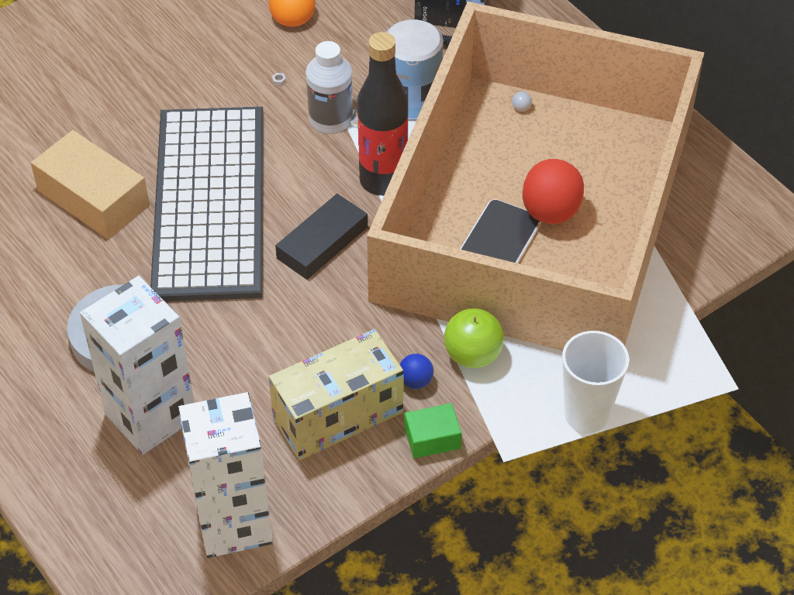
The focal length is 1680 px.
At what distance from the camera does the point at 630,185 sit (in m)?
2.068

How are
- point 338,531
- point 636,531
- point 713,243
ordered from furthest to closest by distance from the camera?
point 636,531 > point 713,243 > point 338,531

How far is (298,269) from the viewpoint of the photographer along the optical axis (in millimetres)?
1979

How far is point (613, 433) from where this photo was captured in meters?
2.716

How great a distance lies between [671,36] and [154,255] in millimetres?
863

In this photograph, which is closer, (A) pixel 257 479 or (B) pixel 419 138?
(A) pixel 257 479

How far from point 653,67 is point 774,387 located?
760 mm

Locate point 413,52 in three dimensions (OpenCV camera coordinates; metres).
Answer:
(0.020, -0.301, 2.058)

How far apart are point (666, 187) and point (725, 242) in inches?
4.79

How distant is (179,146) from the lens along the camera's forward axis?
82.48 inches

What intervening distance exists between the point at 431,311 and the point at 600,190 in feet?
0.934

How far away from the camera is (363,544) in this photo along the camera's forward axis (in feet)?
8.505

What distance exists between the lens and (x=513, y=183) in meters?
2.070

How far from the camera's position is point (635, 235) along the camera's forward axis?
2.019m

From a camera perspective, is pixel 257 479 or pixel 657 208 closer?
pixel 257 479

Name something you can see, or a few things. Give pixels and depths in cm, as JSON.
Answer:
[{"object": "nut", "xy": [277, 77], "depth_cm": 218.3}]

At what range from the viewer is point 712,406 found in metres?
2.748

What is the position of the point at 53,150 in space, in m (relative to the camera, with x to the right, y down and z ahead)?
(-0.417, -0.178, 2.038)
